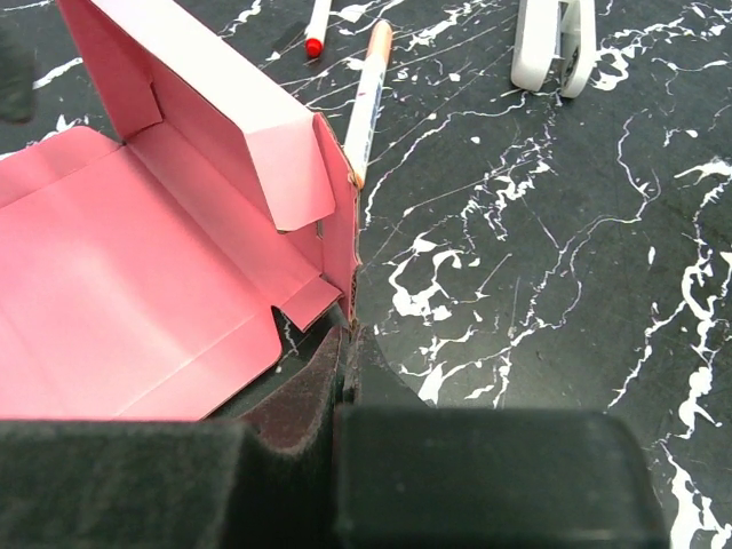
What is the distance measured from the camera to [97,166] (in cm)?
23.3

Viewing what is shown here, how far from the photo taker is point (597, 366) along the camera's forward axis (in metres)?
0.199

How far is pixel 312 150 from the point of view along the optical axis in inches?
5.34

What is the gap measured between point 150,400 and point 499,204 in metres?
0.173

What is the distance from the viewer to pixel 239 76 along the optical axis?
13.9 centimetres

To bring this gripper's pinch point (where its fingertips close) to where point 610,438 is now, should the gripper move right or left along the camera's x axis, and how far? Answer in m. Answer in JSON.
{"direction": "right", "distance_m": 0.021}

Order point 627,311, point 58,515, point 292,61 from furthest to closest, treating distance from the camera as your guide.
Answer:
point 292,61 → point 627,311 → point 58,515

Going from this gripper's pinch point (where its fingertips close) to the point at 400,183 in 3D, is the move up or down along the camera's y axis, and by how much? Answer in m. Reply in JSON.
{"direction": "up", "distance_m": 0.063}

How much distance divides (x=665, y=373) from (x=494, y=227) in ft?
0.309

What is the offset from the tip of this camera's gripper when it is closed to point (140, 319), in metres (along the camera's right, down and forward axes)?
(-0.084, -0.001, 0.047)

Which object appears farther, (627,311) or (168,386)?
(627,311)

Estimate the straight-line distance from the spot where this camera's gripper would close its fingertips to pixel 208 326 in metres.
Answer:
0.074

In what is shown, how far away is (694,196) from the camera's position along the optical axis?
249 millimetres

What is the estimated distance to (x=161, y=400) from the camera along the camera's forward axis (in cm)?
18.2

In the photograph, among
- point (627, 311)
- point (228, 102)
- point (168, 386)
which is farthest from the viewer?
point (627, 311)

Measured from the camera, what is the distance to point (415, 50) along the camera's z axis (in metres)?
0.292

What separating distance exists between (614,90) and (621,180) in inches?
2.73

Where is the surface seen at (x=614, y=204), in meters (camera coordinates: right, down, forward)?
(0.123, -0.035, 0.243)

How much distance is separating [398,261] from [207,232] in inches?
3.29

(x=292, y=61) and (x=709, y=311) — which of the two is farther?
(x=292, y=61)

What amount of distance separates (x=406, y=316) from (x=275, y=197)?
0.090 m

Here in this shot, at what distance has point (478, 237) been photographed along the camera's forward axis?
228 mm

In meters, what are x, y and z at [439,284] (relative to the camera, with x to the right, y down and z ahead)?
(0.032, 0.004, 0.214)

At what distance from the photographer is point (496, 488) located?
0.030m

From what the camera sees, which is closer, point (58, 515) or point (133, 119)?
point (58, 515)

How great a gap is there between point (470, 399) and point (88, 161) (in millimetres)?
202

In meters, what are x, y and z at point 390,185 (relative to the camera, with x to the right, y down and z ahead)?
(0.012, -0.043, 0.240)
